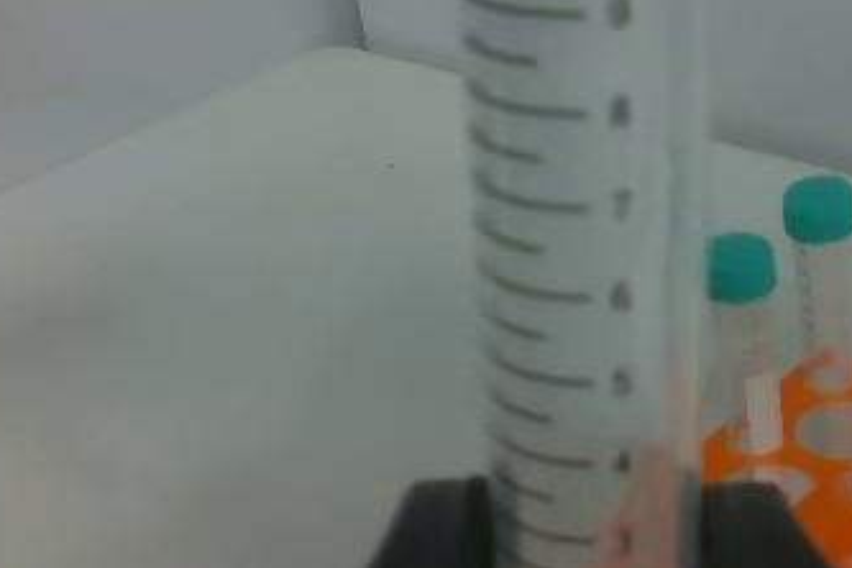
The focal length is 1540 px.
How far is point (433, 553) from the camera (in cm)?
10.4
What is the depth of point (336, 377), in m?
0.596
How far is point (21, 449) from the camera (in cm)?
58.4
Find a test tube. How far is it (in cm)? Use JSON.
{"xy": [738, 257], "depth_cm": 40.7}
